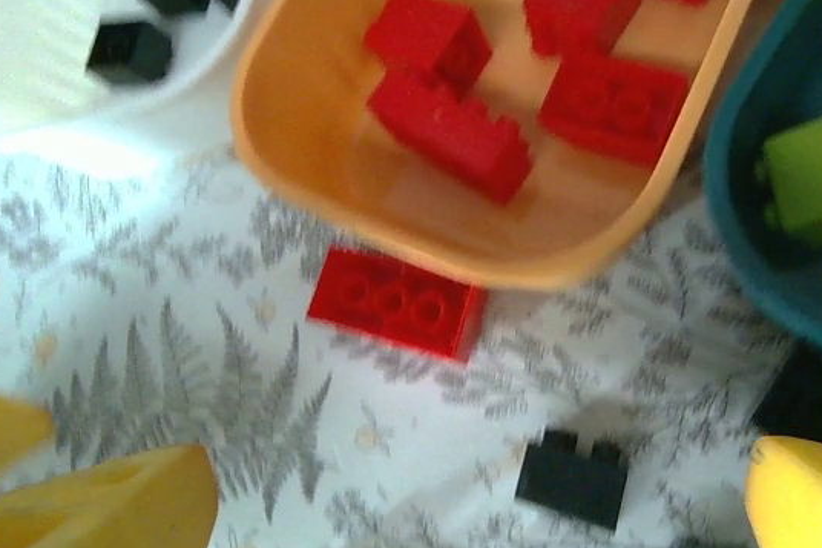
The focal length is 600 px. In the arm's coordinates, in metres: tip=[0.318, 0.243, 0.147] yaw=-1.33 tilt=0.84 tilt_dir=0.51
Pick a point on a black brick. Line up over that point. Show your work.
Black brick: pixel (574, 478)
Where the gripper would land: (571, 469)
Gap right in the image ≈ 0.000 m
Gap up in the image ≈ -0.002 m
Image right, in the arm's axes = (cos(yaw), sin(yaw)) = (cos(-1.33), sin(-1.33)) = (0.238, -0.971)
Image up, in the arm's axes = (-sin(yaw), cos(yaw)) = (0.971, 0.238)
Move = gap right * image right + gap up * image up = 0.000 * (0.238, -0.971) + (-0.002) * (0.971, 0.238) = (-0.002, 0.000) m
Target = tip + move = (0.318, 0.243) + (-0.002, 0.000) = (0.316, 0.243) m
Length of the move = sqrt((-0.002)^2 + 0.000^2) = 0.002 m
Lined up already (within 0.02 m)? 0.002 < 0.02, so yes
